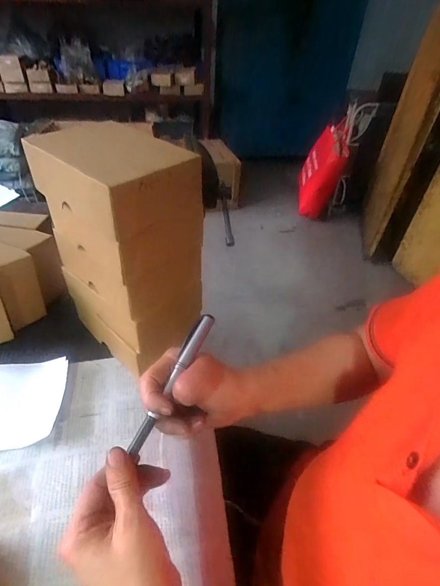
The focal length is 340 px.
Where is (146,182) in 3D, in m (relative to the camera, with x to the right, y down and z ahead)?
(-0.069, -0.103, 0.314)

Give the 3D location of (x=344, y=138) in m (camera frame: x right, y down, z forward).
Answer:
(0.698, -0.868, 1.882)

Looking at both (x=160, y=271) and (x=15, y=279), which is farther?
(x=15, y=279)

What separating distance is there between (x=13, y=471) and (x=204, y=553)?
226 mm

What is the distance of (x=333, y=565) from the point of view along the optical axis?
26.6cm

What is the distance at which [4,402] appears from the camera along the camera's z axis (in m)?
0.433

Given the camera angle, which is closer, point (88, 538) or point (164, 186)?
point (88, 538)

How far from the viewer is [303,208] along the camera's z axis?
91.29 inches

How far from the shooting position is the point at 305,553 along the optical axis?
0.308 metres

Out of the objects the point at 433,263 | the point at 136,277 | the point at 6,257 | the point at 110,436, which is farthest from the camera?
the point at 433,263

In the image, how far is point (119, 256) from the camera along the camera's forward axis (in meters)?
0.337

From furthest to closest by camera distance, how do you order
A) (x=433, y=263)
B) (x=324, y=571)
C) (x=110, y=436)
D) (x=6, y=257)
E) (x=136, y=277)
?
(x=433, y=263), (x=6, y=257), (x=110, y=436), (x=136, y=277), (x=324, y=571)

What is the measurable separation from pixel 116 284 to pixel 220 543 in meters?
0.293

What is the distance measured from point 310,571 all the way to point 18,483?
308 mm

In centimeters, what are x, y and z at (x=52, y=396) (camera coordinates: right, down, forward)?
(-21.8, 13.5, 43.5)

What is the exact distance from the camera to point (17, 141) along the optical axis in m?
1.730

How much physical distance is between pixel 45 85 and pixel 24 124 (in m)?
0.331

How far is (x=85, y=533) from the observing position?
238mm

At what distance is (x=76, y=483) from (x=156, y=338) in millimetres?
180

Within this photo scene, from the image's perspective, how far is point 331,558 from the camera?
0.886 feet

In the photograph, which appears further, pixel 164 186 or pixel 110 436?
pixel 110 436

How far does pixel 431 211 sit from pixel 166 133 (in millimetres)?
1556

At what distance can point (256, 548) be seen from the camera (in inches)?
18.16
